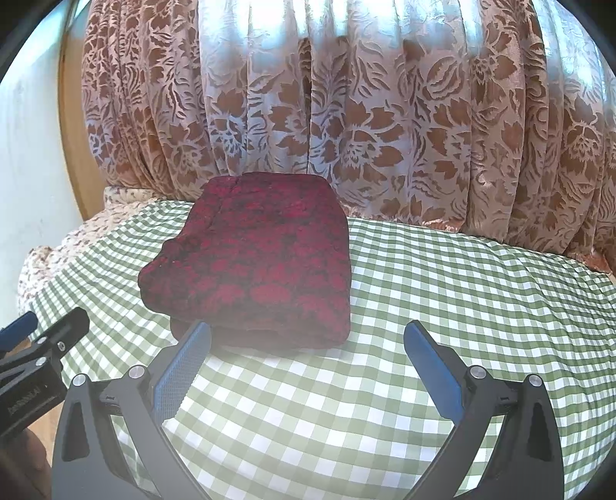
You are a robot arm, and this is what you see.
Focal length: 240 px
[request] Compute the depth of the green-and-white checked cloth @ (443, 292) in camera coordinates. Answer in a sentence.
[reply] The green-and-white checked cloth @ (443, 292) sits 0.307 m from the camera.
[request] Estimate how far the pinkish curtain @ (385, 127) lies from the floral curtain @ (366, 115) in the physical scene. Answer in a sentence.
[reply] The floral curtain @ (366, 115) and the pinkish curtain @ (385, 127) are 0.042 m apart.
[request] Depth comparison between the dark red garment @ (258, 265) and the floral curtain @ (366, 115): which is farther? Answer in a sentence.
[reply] Between the floral curtain @ (366, 115) and the dark red garment @ (258, 265), the one that lies farther from the camera is the floral curtain.
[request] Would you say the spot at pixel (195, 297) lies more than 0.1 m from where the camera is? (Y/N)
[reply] Y.
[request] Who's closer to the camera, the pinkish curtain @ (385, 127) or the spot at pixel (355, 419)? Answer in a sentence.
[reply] When the pinkish curtain @ (385, 127) and the spot at pixel (355, 419) are compared by distance to the camera, the closer is the spot at pixel (355, 419).
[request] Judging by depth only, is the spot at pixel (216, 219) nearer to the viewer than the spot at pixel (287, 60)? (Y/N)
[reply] Y.
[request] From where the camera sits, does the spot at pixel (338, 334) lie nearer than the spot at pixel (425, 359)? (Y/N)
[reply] N.
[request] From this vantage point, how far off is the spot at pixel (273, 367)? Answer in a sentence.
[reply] The distance from the camera to the spot at pixel (273, 367) comes out to 0.222 m.
